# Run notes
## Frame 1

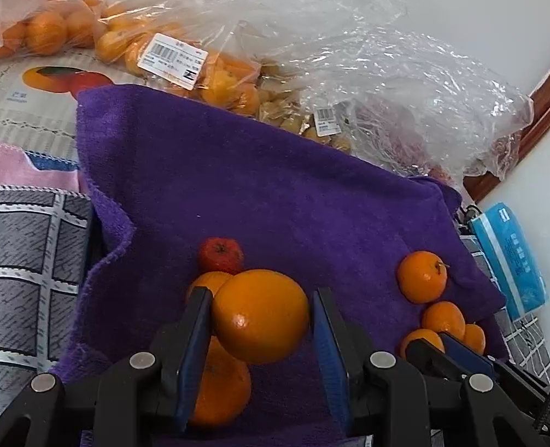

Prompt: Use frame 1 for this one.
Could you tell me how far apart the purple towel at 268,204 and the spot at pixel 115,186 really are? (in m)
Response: 0.117 m

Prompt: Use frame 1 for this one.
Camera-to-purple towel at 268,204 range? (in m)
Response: 0.239 m

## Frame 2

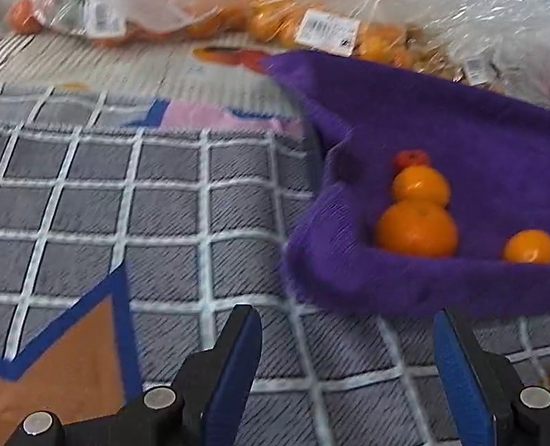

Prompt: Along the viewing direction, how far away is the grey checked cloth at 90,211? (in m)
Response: 0.211 m

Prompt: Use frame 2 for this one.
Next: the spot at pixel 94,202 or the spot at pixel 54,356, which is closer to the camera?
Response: the spot at pixel 54,356

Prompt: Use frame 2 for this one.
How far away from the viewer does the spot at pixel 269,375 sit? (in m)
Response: 0.164 m

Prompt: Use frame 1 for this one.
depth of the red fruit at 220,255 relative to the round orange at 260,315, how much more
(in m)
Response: 0.065 m

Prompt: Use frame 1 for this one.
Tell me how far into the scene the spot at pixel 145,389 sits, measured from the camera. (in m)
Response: 0.067 m

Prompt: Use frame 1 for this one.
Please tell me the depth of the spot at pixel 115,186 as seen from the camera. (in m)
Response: 0.146 m

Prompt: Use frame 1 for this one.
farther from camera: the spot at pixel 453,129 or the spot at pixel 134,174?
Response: the spot at pixel 453,129

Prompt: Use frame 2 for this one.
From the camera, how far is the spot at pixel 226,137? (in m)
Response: 0.268 m

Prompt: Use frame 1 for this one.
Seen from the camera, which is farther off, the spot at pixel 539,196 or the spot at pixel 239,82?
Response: the spot at pixel 539,196

